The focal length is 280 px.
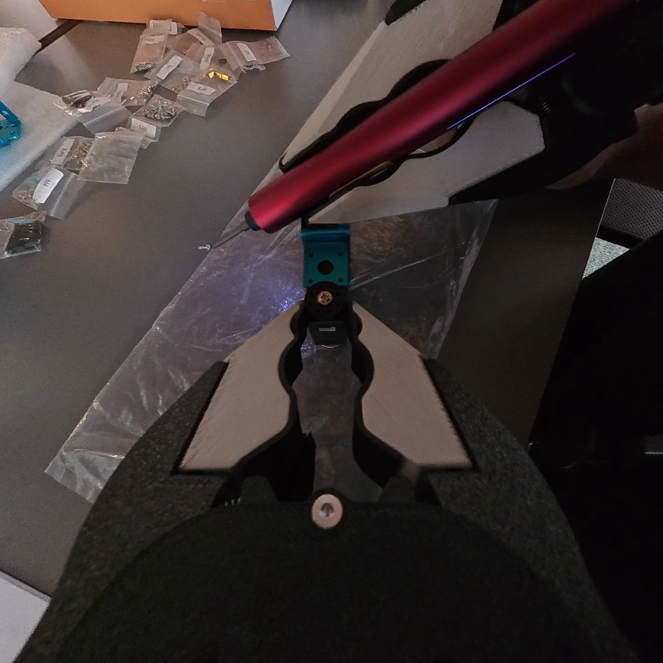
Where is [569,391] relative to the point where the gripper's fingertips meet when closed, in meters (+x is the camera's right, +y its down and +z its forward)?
(0.133, 0.048, 0.004)

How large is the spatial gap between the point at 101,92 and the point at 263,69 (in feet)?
0.526

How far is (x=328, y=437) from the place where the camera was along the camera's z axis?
159 millimetres

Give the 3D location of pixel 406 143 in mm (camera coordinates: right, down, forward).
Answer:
(30, -75, 110)

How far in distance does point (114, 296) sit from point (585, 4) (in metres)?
0.268

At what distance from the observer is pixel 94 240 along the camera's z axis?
215 mm

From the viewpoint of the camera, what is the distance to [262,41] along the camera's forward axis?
0.291m

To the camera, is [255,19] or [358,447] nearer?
[358,447]

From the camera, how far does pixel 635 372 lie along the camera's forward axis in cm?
13.3

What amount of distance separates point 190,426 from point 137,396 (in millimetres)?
131

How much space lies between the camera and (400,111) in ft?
0.345

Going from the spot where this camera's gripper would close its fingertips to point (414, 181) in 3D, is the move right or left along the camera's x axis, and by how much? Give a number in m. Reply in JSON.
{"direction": "right", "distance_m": 0.036}

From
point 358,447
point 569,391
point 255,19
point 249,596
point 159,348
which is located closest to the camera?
point 249,596

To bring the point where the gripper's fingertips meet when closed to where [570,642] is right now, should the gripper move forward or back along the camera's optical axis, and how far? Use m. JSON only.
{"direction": "back", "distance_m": 0.115}

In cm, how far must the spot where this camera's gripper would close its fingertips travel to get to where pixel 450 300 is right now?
8.5

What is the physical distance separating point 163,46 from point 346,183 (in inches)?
13.02

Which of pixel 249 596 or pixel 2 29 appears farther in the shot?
pixel 2 29

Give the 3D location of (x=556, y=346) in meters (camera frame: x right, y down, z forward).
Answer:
(0.137, 0.009, 0.170)

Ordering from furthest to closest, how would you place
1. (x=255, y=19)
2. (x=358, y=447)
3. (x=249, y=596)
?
(x=255, y=19) → (x=358, y=447) → (x=249, y=596)

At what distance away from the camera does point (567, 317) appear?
17.6 cm

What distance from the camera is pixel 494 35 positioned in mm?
93

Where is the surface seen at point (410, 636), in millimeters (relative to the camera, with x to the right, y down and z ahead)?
(11, 42, 38)

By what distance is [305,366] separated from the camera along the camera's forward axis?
0.568 feet

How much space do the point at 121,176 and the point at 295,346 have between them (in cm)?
25.1

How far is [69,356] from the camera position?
0.184m

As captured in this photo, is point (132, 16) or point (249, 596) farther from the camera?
point (132, 16)

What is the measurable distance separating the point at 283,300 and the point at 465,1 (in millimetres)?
155
